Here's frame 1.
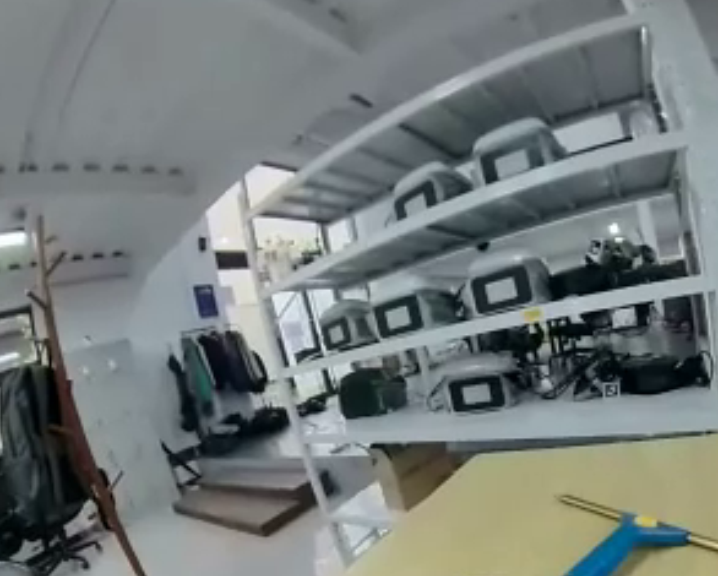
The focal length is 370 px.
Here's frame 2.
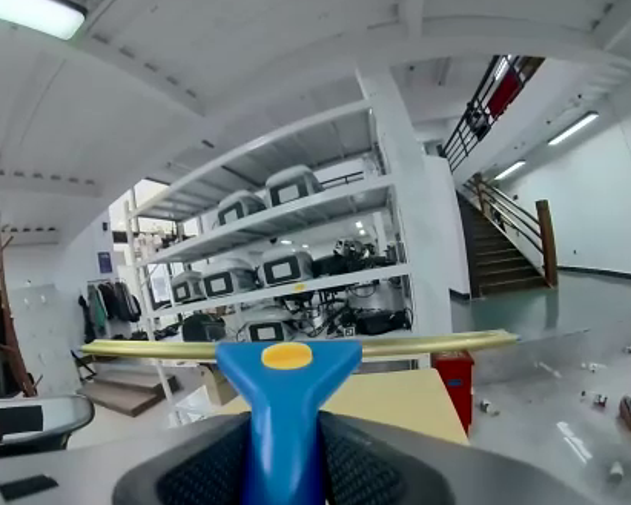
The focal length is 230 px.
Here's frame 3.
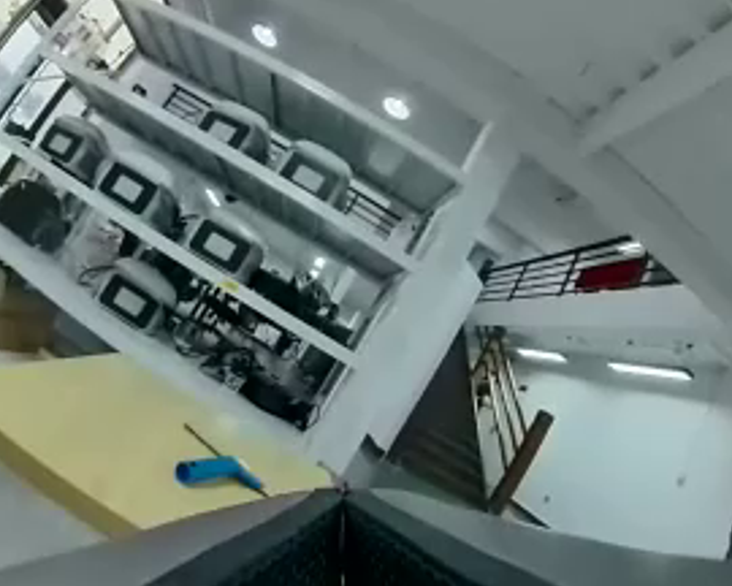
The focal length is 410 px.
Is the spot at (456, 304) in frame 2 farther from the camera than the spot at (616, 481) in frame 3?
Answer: no
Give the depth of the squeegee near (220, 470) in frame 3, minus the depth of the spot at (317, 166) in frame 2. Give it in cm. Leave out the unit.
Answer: -122
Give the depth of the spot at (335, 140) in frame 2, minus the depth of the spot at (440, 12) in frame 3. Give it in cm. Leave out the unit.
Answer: -61
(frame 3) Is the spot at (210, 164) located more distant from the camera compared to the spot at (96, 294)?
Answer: yes
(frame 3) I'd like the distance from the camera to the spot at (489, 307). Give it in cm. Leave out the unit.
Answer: 707
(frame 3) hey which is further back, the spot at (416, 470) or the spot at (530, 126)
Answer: spot at (416, 470)
